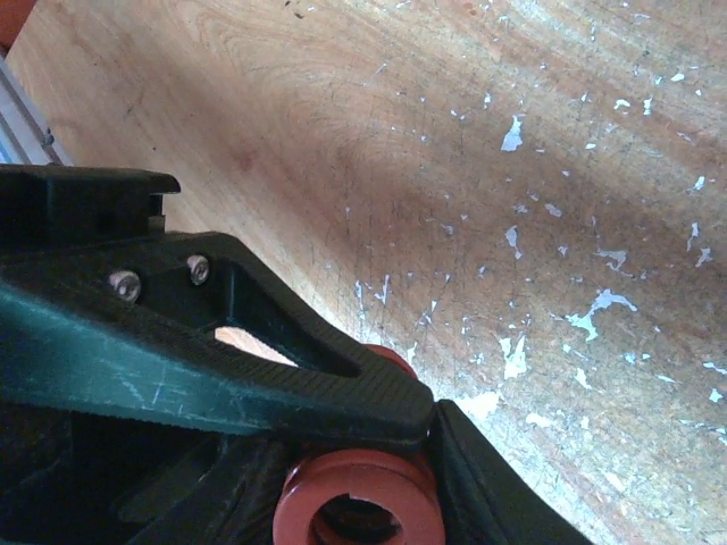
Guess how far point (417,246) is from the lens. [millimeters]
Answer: 242
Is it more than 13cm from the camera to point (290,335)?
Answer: no
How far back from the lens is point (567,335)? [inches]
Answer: 8.1
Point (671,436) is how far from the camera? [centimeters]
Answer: 18.3
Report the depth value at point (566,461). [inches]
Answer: 7.9
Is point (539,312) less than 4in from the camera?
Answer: no
